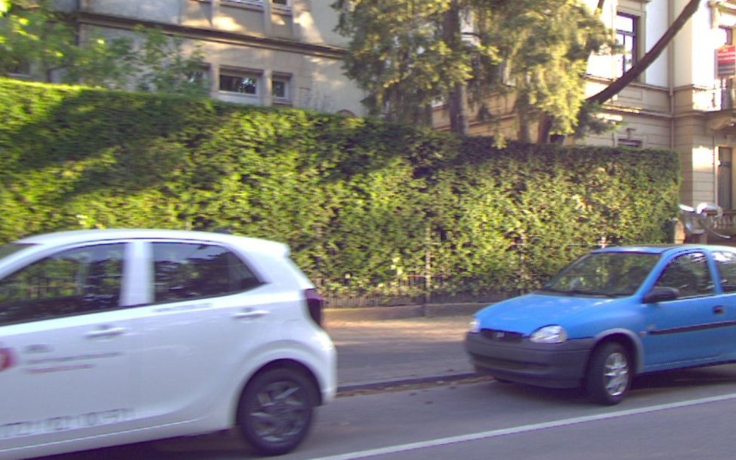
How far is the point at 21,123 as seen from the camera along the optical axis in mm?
9664

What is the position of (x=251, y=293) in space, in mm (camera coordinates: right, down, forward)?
(-791, 410, 5048)

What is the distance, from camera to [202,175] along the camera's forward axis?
35.7 feet

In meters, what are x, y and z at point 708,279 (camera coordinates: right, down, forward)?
(3.45, 0.48, 7.58)

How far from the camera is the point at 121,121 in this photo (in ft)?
33.7

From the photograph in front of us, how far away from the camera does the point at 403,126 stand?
12900 mm

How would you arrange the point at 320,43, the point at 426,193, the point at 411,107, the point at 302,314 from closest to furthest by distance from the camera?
1. the point at 302,314
2. the point at 426,193
3. the point at 411,107
4. the point at 320,43

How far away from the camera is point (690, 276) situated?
24.6ft

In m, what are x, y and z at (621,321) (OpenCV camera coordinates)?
(2.37, 0.82, 6.99)

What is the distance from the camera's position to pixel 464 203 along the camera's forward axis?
43.9ft

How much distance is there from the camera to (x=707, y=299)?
744cm

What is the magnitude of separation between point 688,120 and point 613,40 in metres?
14.6

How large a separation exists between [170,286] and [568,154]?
448 inches

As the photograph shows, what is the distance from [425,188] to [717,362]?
6014 mm

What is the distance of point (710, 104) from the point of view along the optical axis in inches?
950

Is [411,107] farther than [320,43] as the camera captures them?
No

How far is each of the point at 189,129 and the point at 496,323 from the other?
5859 millimetres

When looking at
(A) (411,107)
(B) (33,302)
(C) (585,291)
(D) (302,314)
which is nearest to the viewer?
(B) (33,302)

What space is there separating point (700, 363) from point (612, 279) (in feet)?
5.90

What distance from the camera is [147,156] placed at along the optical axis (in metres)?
10.5

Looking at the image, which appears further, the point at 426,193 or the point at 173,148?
the point at 426,193

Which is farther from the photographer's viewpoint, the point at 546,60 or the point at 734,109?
the point at 734,109

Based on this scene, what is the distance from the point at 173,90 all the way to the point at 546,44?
5.77 m
